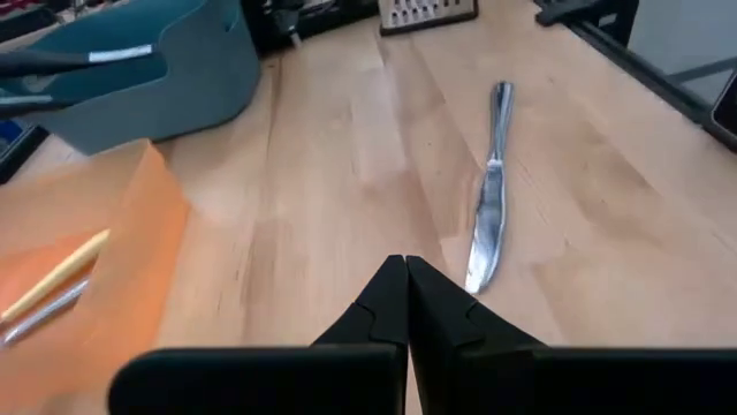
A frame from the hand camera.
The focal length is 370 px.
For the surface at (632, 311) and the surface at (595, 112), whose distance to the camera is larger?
surface at (595, 112)
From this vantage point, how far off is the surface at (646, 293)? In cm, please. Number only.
19.8
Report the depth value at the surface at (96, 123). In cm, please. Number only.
42.6
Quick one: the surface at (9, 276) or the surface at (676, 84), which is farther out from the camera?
surface at (9, 276)
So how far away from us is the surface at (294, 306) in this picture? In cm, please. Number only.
25.0
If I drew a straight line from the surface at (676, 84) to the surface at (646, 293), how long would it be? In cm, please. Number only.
20.2
